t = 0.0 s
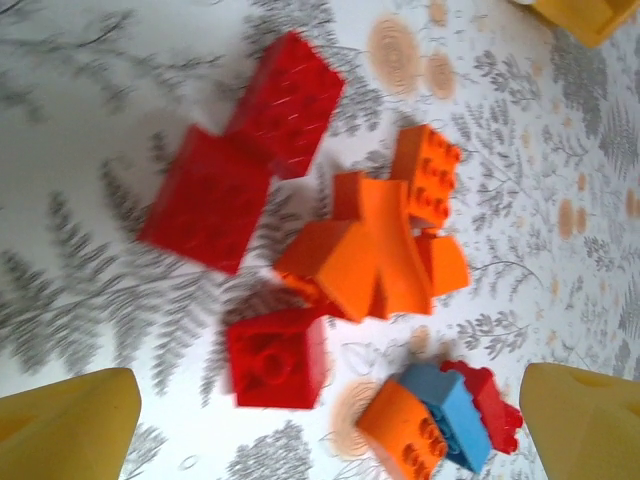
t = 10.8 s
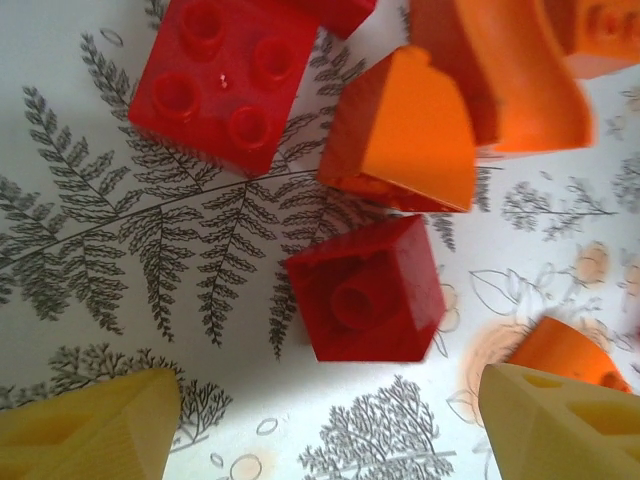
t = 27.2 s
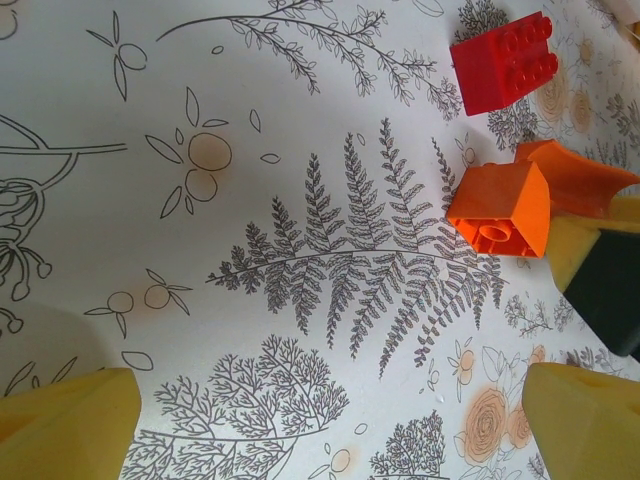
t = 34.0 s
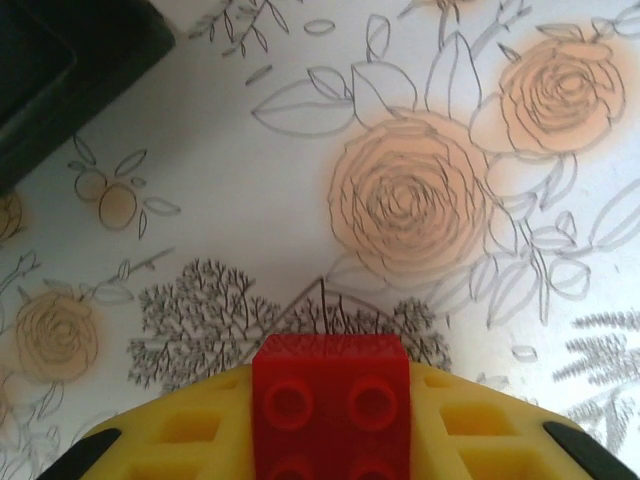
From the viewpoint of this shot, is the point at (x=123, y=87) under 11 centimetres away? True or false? true
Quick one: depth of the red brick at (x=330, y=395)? 7.3 centimetres
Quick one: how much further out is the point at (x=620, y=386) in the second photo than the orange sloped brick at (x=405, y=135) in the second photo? 5.0 centimetres
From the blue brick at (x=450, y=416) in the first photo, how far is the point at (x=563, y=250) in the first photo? 24.8 centimetres
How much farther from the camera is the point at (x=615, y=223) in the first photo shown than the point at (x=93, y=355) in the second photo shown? 37.1 centimetres
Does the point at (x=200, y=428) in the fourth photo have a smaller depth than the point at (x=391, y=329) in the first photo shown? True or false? true
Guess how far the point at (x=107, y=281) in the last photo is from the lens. 10.8 centimetres
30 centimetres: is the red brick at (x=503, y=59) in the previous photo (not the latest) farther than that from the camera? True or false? false
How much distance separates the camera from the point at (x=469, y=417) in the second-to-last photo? 19.6 centimetres
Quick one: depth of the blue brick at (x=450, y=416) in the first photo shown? 20.0 centimetres
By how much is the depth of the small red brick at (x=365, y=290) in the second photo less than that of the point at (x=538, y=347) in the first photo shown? 23.8 centimetres
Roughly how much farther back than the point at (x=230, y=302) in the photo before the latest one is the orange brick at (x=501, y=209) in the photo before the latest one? 3.7 centimetres
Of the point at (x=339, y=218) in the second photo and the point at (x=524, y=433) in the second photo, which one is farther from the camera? the point at (x=339, y=218) in the second photo
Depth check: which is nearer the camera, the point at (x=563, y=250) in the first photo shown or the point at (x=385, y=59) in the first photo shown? the point at (x=385, y=59) in the first photo shown
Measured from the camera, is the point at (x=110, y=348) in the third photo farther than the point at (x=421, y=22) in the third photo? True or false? false
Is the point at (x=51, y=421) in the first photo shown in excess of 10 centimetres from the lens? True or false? false
